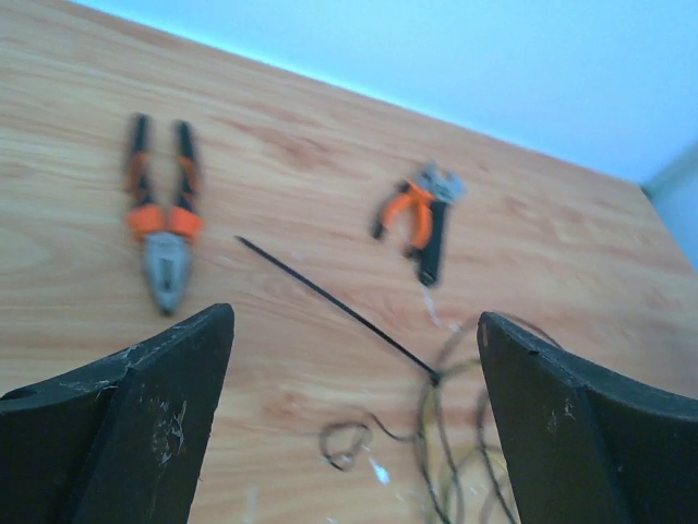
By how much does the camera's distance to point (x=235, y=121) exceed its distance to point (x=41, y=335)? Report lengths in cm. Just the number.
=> 18.5
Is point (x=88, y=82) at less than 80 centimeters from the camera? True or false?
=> true
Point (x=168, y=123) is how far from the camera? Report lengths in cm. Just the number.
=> 41.5
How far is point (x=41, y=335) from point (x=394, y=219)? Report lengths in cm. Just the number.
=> 32.6
